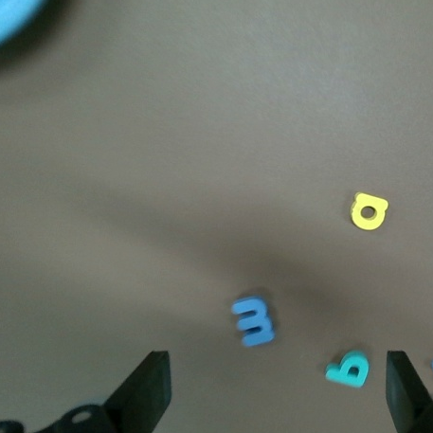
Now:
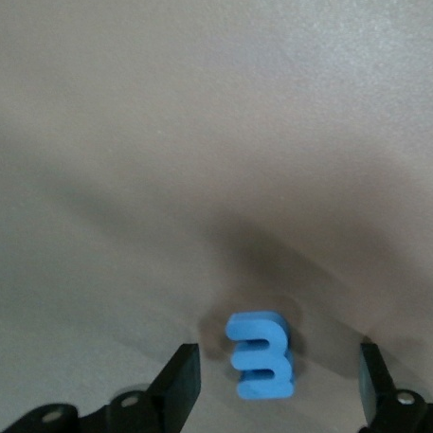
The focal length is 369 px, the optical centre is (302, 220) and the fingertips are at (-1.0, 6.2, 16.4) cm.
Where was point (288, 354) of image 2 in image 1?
[268, 316]
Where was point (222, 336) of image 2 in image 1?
[230, 313]
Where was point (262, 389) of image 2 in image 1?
[255, 339]
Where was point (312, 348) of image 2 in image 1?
[281, 311]
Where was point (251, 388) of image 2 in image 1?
[249, 340]
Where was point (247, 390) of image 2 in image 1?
[247, 341]
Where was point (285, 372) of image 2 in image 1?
[267, 326]
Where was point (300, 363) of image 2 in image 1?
[276, 320]
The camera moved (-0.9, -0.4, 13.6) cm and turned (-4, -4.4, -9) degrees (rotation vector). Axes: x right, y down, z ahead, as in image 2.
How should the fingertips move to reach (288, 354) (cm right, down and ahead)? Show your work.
Same point in image 1: (268, 316)
Lens distortion: small
Corrected for the turn = (268, 316) rotated by (4, 4.4, 9) degrees = (284, 284)
Shift in y = 284 - 354 = -70 px
Pixels from centre = 284 - 220 = 64 px
Depth = (focal length * move down - pixels from centre * move ahead) / shift = (369 * (-0.4) - 64 * 13.6) / (-70) = (-147.6 - 870.4) / (-70) = -1018 / (-70) = 14.5 cm
Right of the camera = (x - centre x) * depth / focal length = (288 - 302) * 14.5 / 369 = -0.6 cm
Down from the camera = (y - centre y) * depth / focal length = (354 - 220) * 14.5 / 369 = 5.3 cm
From the fingertips = (right, down, depth) - fingertips = (-0.6, 5.3, 14.5) - (-1.0, 6.2, 16.4) = (0.4, -0.9, -1.9) cm
Is that point where the fingertips would close? maybe
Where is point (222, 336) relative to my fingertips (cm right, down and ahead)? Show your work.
Same point in image 1: (230, 313)
Lens distortion: small
Corrected for the turn = (230, 313) rotated by (4, 4.4, 9) degrees = (248, 275)
Shift in y = 275 - 336 = -61 px
Pixels from centre = 275 - 220 = 55 px
Depth = (focal length * move down - pixels from centre * move ahead) / shift = (369 * (-0.4) - 55 * 13.6) / (-61) = (-147.6 - 748) / (-61) = -895.6 / (-61) = 14.7 cm
Right of the camera = (x - centre x) * depth / focal length = (222 - 302) * 14.7 / 369 = -3.2 cm
Down from the camera = (y - centre y) * depth / focal length = (336 - 220) * 14.7 / 369 = 4.6 cm
From the fingertips = (right, down, depth) - fingertips = (-3.2, 4.6, 14.7) - (-1.0, 6.2, 16.4) = (-2.2, -1.6, -1.7) cm
Is that point where the fingertips would close? maybe
